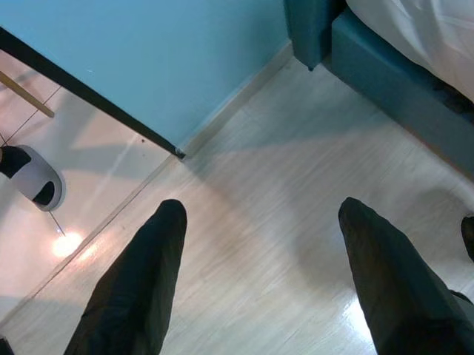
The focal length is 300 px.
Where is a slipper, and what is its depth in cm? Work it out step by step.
Pixel: (37, 173)
Endpoints: (21, 192), (48, 164)
Size in pixels = sqrt((48 - 21)**2 + (192 - 164)**2) = 39 px
Physical size ~ 10.9 cm
Distance = focal length * physical size / size in pixels = 300 * 10.9 / 39 = 83.8 cm
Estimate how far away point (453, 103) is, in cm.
54.3
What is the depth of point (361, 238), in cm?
8.8
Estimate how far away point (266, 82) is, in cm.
78.7
